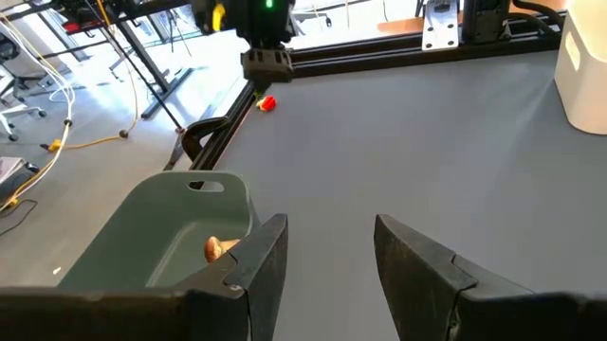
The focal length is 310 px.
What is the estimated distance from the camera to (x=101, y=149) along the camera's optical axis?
90.93 inches

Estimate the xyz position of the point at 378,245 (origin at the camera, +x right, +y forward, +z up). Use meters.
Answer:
(0.023, 0.099, -0.023)

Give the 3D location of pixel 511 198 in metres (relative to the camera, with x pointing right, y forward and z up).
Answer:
(0.186, 0.275, -0.023)

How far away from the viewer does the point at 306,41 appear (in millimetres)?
592

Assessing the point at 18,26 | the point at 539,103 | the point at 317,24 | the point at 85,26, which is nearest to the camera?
the point at 539,103

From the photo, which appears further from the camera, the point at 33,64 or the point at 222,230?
the point at 33,64

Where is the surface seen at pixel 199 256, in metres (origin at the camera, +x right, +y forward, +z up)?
(-0.114, 0.327, -0.089)

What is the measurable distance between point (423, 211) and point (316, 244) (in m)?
0.11

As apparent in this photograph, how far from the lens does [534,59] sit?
15.48 inches

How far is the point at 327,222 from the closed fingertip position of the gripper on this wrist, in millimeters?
207

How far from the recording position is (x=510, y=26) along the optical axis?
1.412ft

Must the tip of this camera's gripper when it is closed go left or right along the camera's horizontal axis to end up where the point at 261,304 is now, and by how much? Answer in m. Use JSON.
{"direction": "left", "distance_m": 0.020}

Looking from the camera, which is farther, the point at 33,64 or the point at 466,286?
the point at 33,64

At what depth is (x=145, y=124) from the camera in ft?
7.80

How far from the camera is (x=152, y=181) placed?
32.2 centimetres

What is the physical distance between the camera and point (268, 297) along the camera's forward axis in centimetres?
7.2

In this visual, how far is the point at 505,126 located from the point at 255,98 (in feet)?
1.20

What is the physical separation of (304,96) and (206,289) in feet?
1.50

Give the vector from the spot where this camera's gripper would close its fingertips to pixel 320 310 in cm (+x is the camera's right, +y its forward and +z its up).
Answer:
(0.1, 14.7, -9.6)

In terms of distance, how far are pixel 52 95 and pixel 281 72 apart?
421.5cm

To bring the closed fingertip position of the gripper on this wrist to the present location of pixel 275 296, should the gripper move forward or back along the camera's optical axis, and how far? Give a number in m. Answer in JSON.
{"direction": "back", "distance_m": 0.030}

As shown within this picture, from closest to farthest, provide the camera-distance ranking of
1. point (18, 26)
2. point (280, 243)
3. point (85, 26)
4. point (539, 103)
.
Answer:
point (280, 243) → point (539, 103) → point (85, 26) → point (18, 26)

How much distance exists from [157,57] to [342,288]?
11.843 feet

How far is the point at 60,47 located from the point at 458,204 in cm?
449.6

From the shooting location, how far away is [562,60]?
1.048 feet

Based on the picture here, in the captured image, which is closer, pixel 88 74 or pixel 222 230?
pixel 222 230

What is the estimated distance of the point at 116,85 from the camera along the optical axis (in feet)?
10.35
